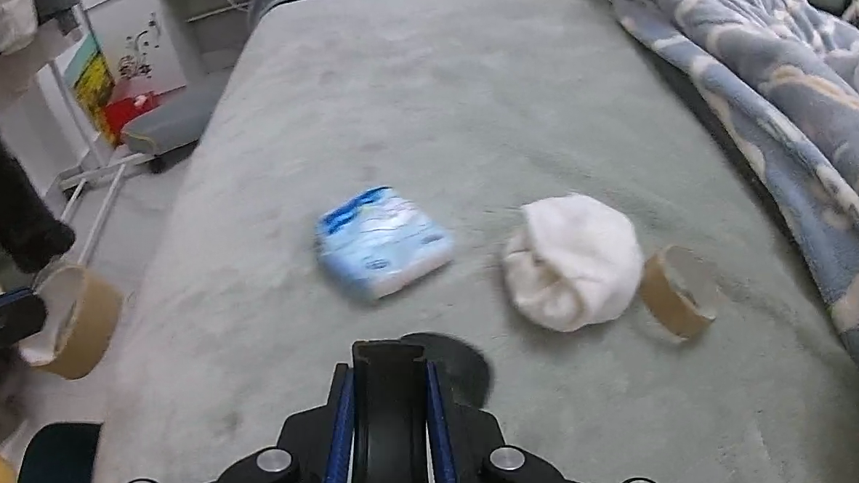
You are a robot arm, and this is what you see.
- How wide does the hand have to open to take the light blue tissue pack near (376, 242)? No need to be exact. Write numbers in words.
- six centimetres
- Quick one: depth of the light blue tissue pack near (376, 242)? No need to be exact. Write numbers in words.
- twenty-four centimetres
